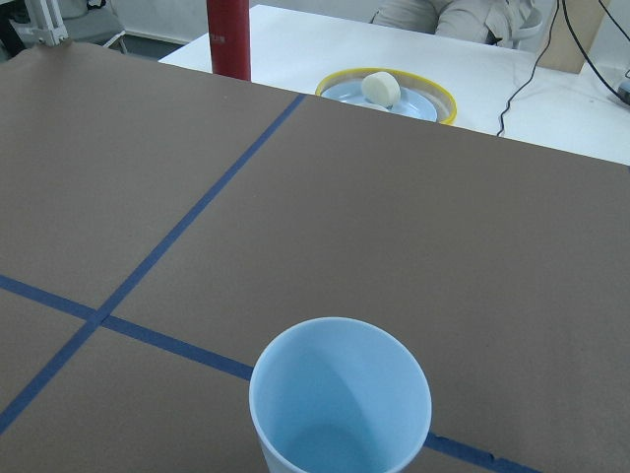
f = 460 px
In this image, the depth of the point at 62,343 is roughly 30.2 centimetres.
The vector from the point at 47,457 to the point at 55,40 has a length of 62.1 centimetres.
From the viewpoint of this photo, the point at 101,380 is 28.4 centimetres away.
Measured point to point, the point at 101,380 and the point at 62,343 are 4.3 centimetres apart.
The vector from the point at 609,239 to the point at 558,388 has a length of 18.8 centimetres.
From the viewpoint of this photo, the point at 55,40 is 65.8 centimetres away.
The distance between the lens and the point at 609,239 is 41.6 centimetres.
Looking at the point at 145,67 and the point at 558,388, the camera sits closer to the point at 558,388.
